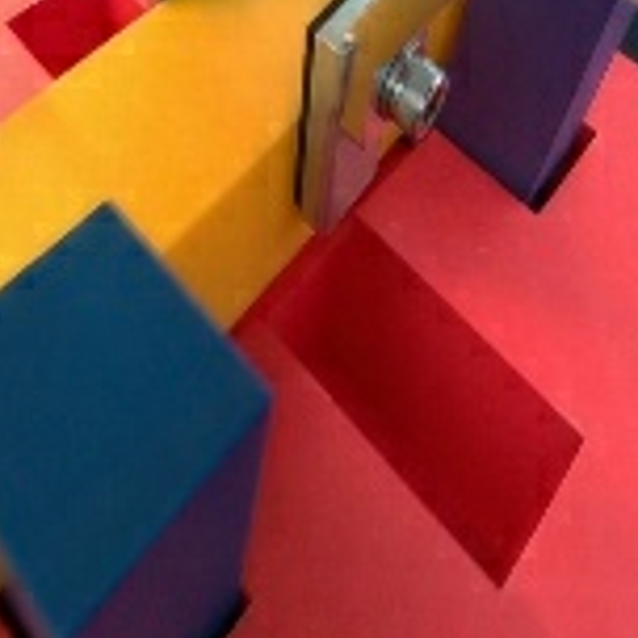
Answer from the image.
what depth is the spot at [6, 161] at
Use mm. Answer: 104 millimeters
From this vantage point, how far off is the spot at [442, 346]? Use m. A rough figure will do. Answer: 0.16 meters
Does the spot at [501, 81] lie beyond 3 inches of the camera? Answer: Yes
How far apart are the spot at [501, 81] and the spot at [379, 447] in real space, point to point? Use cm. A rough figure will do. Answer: 8 centimeters
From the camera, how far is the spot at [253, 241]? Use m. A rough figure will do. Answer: 0.13 meters
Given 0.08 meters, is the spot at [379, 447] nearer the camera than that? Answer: No
